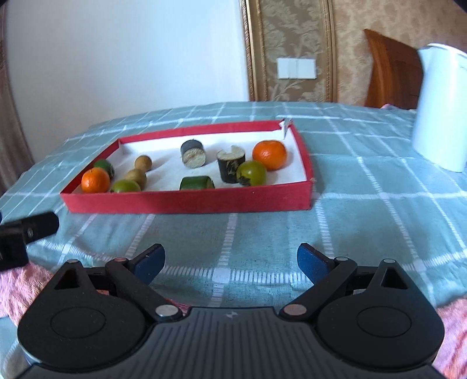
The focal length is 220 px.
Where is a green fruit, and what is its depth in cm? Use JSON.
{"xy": [252, 171], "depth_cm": 23.2}
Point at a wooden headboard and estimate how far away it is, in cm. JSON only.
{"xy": [396, 79], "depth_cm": 74.5}
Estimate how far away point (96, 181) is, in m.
0.25
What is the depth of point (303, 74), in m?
0.79
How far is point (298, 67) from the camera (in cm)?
76.7
